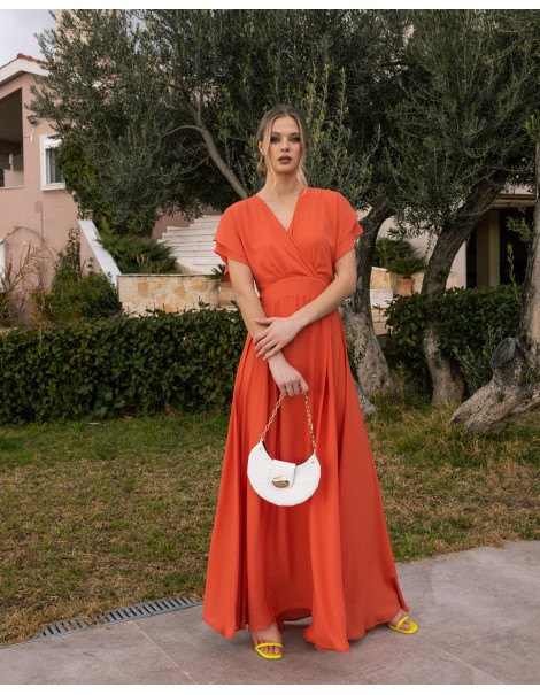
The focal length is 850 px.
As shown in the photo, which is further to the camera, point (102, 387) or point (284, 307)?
point (102, 387)

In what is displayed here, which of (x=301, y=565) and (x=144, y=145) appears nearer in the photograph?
(x=301, y=565)

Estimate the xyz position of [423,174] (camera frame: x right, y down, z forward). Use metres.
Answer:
(1.38, -1.56, 7.68)

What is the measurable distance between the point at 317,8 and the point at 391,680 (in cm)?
637

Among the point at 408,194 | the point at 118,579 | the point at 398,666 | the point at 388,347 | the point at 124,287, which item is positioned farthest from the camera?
the point at 124,287

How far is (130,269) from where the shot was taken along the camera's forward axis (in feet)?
47.5

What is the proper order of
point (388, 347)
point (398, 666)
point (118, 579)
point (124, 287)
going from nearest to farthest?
1. point (398, 666)
2. point (118, 579)
3. point (388, 347)
4. point (124, 287)

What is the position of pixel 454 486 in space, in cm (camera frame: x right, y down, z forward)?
(131, 99, 606)

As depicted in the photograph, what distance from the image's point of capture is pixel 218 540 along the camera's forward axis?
3529 millimetres

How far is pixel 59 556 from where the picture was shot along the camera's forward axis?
15.6 feet

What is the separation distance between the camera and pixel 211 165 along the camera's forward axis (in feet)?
30.6

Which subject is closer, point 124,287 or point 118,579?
point 118,579

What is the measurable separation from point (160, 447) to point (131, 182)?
255 centimetres

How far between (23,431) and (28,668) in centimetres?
524

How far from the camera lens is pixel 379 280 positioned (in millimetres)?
14836

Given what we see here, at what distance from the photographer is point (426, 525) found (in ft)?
17.1

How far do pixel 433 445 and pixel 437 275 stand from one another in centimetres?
277

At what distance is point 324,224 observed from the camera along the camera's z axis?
3.43 m

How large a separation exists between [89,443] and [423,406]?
3447 mm

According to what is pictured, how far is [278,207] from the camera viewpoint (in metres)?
3.47

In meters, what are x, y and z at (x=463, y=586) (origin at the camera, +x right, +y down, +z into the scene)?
(0.95, 1.17, 4.17)

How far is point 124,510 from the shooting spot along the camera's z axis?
5.66 m

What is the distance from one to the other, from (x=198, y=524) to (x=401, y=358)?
466 centimetres
